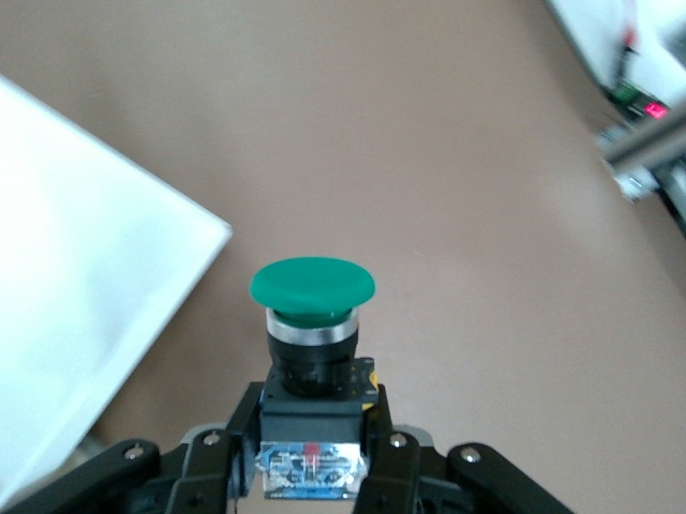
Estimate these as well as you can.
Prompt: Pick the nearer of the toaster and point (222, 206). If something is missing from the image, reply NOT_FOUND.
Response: NOT_FOUND

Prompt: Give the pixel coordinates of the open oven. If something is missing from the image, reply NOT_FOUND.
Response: NOT_FOUND

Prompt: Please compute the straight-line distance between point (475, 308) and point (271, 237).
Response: The distance is about 21.2 centimetres.

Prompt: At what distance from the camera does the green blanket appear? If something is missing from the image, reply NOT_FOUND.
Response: NOT_FOUND

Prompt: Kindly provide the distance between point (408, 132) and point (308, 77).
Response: It's about 12.2 centimetres.

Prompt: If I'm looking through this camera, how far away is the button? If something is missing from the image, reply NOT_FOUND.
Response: About 12.4 centimetres.

